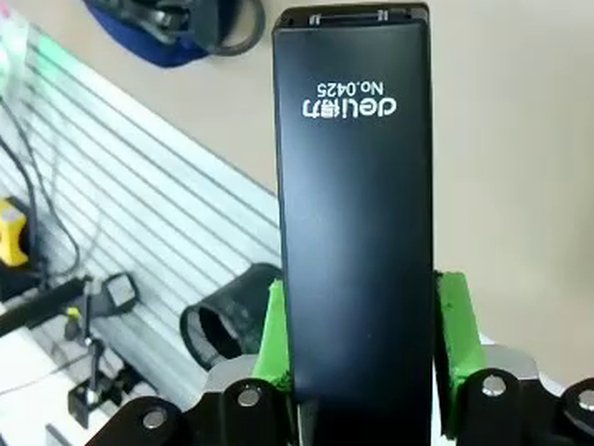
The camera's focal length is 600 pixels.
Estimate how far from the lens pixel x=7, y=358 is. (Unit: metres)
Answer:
0.899 metres
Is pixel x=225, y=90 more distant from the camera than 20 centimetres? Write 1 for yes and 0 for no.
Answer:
1
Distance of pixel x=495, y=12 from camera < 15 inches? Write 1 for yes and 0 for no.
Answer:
1
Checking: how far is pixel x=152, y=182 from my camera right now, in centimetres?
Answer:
68.8 centimetres
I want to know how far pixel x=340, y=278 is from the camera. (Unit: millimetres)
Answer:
111 millimetres
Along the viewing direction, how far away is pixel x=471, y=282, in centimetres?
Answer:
33.4 centimetres
